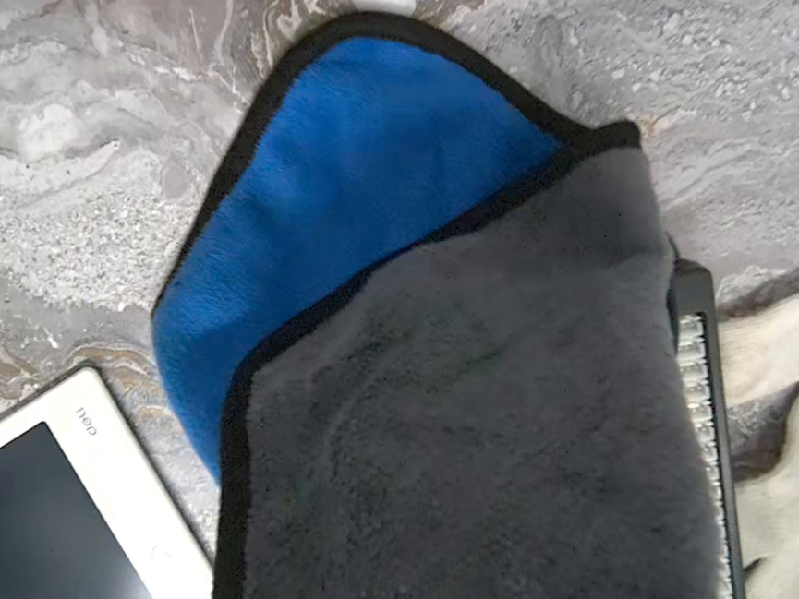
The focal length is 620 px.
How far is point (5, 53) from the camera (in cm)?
21.9
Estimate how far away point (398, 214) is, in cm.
21.8
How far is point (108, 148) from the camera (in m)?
0.222
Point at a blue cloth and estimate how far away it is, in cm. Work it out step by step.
Pixel: (395, 139)
Edges: (157, 360), (463, 65)
Span in the image = sqrt((463 - 157)^2 + (360 - 65)^2) = 425 px
Physical span: about 14.9 cm
Distance from the camera = focal length * physical span / span in the image = 620 * 14.9 / 425 = 21.7 cm
